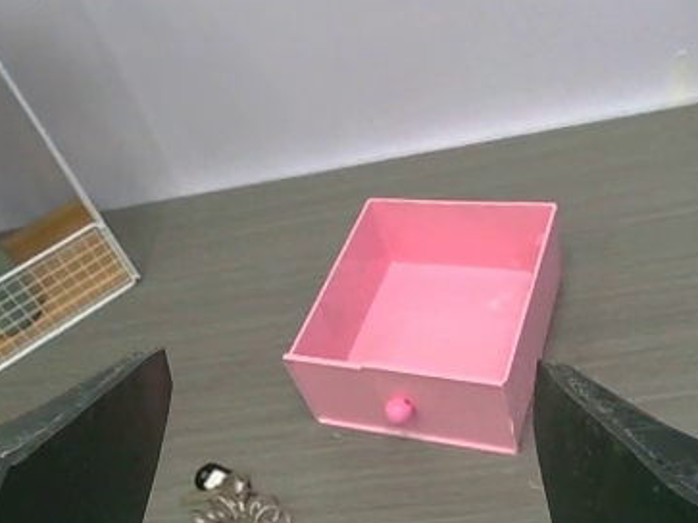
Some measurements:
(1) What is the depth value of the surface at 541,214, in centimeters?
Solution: roughly 54.7 cm
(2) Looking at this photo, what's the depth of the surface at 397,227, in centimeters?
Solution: roughly 61.0 cm
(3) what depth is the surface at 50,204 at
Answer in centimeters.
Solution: roughly 87.1 cm
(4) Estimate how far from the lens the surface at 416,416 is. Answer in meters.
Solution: roughly 0.492 m
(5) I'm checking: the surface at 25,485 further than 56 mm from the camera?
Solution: yep
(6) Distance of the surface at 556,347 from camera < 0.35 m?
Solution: nope
